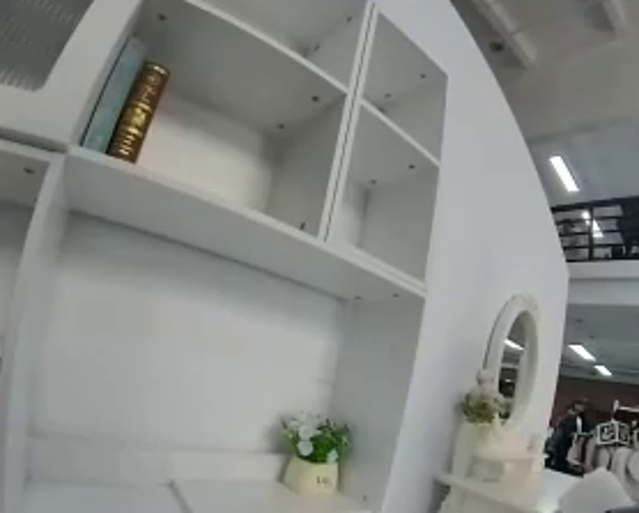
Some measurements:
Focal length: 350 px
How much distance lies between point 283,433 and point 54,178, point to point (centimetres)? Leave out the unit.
69.0

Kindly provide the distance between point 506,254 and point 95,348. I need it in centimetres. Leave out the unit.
162.4

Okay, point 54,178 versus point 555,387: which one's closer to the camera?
point 54,178

